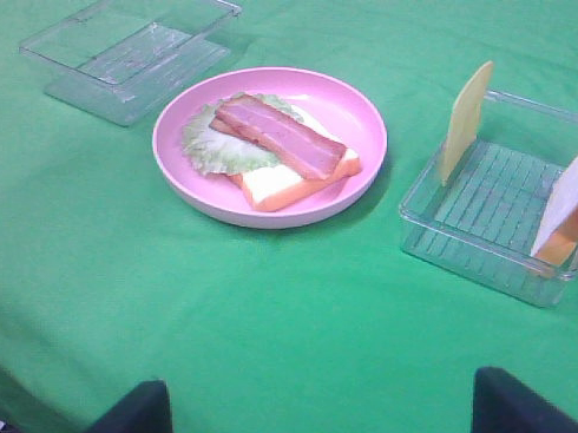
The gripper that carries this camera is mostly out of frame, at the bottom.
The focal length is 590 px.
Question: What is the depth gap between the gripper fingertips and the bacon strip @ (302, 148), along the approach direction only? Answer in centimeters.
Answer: 40.2

